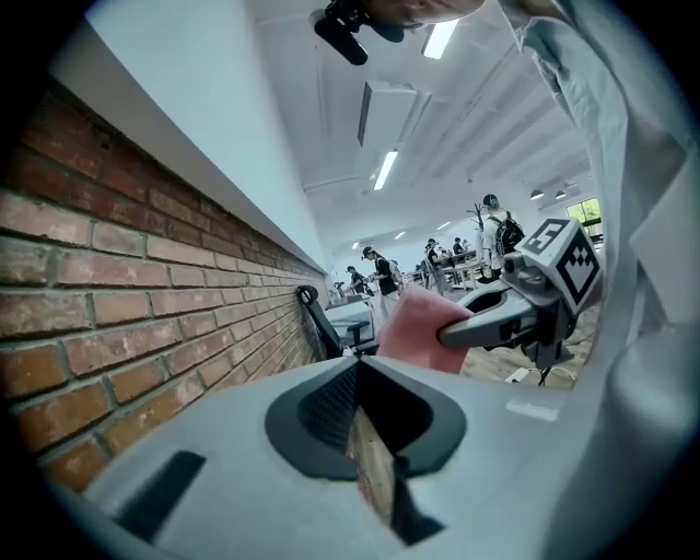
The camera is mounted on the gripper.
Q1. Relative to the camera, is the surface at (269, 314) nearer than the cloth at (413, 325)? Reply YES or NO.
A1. NO

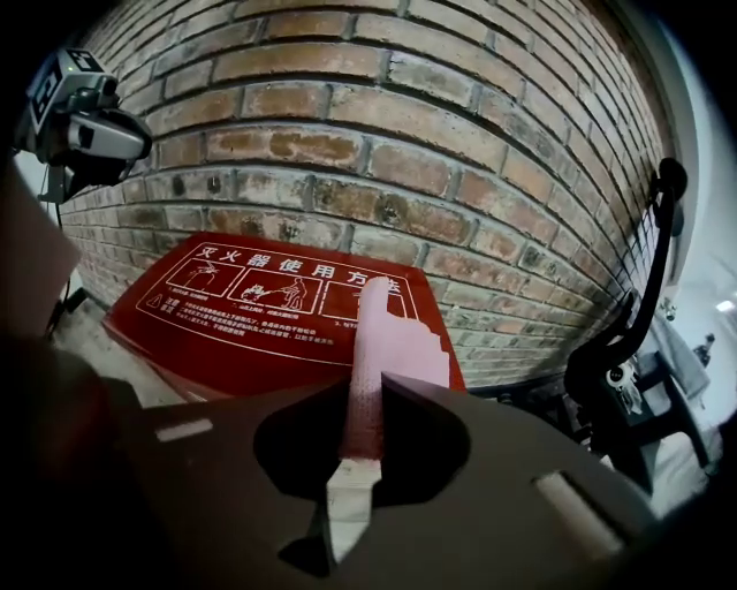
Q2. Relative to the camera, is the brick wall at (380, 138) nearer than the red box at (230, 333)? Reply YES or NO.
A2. NO

